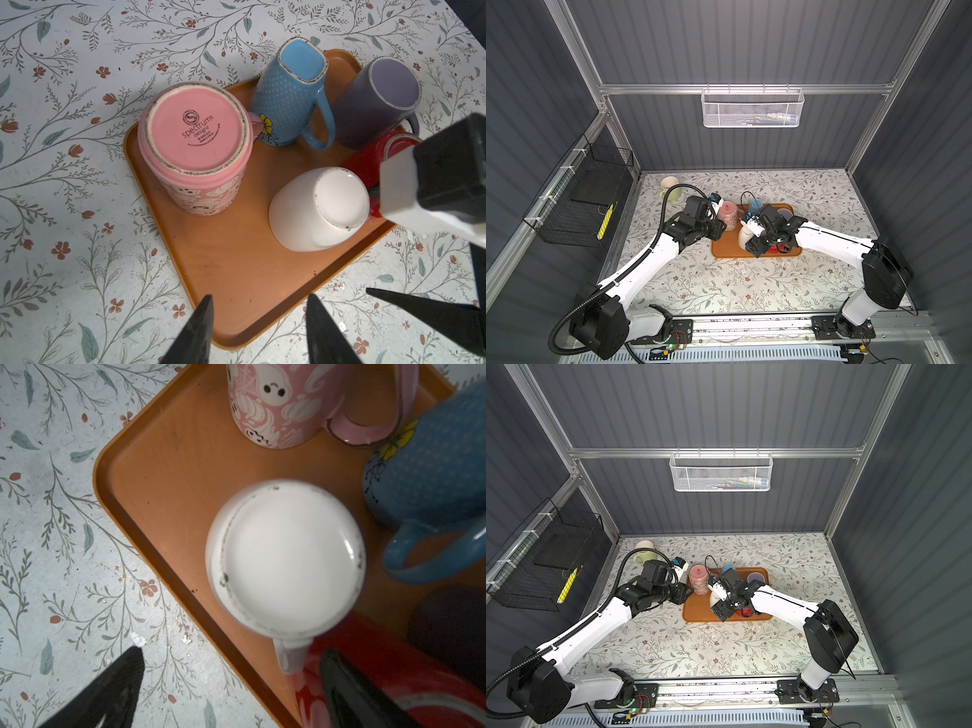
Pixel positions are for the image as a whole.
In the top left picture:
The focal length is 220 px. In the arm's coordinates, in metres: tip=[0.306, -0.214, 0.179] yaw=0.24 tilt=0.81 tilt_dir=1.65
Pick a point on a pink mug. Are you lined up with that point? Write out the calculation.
Pink mug: at (196, 135)
Spot straight below the gripper: (233, 281)
Error right in the image: about -0.039 m
Error up in the image: about 0.104 m
Image right, in the arm's axes = (cos(yaw), sin(yaw)) = (cos(0.24), sin(0.24)) = (0.971, 0.238)
Image up, in the arm's axes = (-sin(yaw), cos(yaw)) = (-0.238, 0.971)
Move = error right * image right + error up * image up = -0.039 * (0.971, 0.238) + 0.104 * (-0.238, 0.971) = (-0.063, 0.092) m
New position = tip + move = (0.306, -0.214) + (-0.063, 0.092) = (0.243, -0.122) m
Length of the move = sqrt((-0.063)^2 + 0.092^2) = 0.112 m
Lined up (within 0.02 m)? 0.112 >= 0.02, so no
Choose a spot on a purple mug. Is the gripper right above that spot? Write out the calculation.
Purple mug: at (380, 99)
Spot straight below the gripper: (233, 281)
Error right in the image: about 0.155 m
Error up in the image: about 0.184 m
Image right, in the arm's axes = (cos(yaw), sin(yaw)) = (cos(0.24), sin(0.24)) = (0.971, 0.238)
Image up, in the arm's axes = (-sin(yaw), cos(yaw)) = (-0.238, 0.971)
Move = error right * image right + error up * image up = 0.155 * (0.971, 0.238) + 0.184 * (-0.238, 0.971) = (0.107, 0.216) m
New position = tip + move = (0.306, -0.214) + (0.107, 0.216) = (0.413, 0.002) m
Length of the move = sqrt(0.107^2 + 0.216^2) = 0.241 m
Lined up (within 0.02 m)? 0.241 >= 0.02, so no
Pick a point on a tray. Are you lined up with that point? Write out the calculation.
Tray: at (234, 257)
Spot straight below the gripper: (233, 281)
Error right in the image: about 0.001 m
Error up in the image: about 0.025 m
Image right, in the arm's axes = (cos(yaw), sin(yaw)) = (cos(0.24), sin(0.24)) = (0.971, 0.238)
Image up, in the arm's axes = (-sin(yaw), cos(yaw)) = (-0.238, 0.971)
Move = error right * image right + error up * image up = 0.001 * (0.971, 0.238) + 0.025 * (-0.238, 0.971) = (-0.005, 0.025) m
New position = tip + move = (0.306, -0.214) + (-0.005, 0.025) = (0.301, -0.189) m
Length of the move = sqrt((-0.005)^2 + 0.025^2) = 0.025 m
Lined up (within 0.02 m)? 0.025 >= 0.02, so no
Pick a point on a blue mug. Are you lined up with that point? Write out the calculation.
Blue mug: at (294, 89)
Spot straight below the gripper: (233, 281)
Error right in the image: about 0.049 m
Error up in the image: about 0.173 m
Image right, in the arm's axes = (cos(yaw), sin(yaw)) = (cos(0.24), sin(0.24)) = (0.971, 0.238)
Image up, in the arm's axes = (-sin(yaw), cos(yaw)) = (-0.238, 0.971)
Move = error right * image right + error up * image up = 0.049 * (0.971, 0.238) + 0.173 * (-0.238, 0.971) = (0.006, 0.180) m
New position = tip + move = (0.306, -0.214) + (0.006, 0.180) = (0.312, -0.034) m
Length of the move = sqrt(0.006^2 + 0.180^2) = 0.180 m
Lined up (within 0.02 m)? 0.180 >= 0.02, so no
